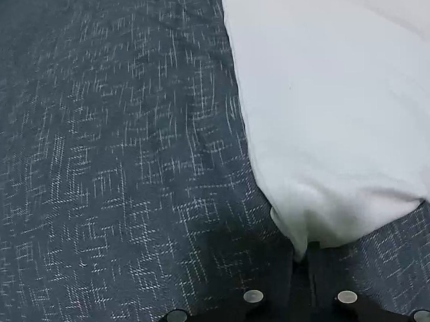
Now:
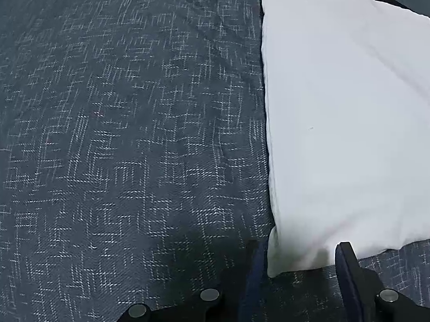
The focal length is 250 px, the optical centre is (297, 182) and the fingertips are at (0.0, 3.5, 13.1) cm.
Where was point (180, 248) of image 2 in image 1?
[164, 251]
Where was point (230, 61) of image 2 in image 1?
[197, 44]
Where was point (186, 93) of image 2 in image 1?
[154, 87]
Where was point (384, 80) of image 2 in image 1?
[374, 26]
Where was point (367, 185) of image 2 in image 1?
[374, 138]
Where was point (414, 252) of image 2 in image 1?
out of view
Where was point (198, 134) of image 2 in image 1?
[169, 125]
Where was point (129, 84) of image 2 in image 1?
[98, 94]
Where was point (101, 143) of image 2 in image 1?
[78, 158]
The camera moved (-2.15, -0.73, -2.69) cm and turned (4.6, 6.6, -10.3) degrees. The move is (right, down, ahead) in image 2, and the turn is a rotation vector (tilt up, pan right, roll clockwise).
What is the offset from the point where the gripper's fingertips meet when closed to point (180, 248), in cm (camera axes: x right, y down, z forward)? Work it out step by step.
In image 1: (164, 251)
Lens distortion: too large to triangulate
Estimated depth ≈ 13.4 cm
Right of the camera ≈ -6.9 cm
Down from the camera ≈ 3.9 cm
From the fingertips = (right, down, depth) - fingertips = (-6.9, 3.9, 13.4) - (0.0, 3.5, 13.1) = (-6.9, 0.4, 0.3) cm
Between the fingers? no
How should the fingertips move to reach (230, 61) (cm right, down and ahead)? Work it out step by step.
In image 1: (197, 44)
Lens distortion: too large to triangulate
Estimated depth ≈ 18.9 cm
Right of the camera ≈ -5.7 cm
Down from the camera ≈ -10.3 cm
From the fingertips = (right, down, depth) - fingertips = (-5.7, -10.3, 18.9) - (0.0, 3.5, 13.1) = (-5.7, -13.8, 5.8) cm
Between the fingers? no
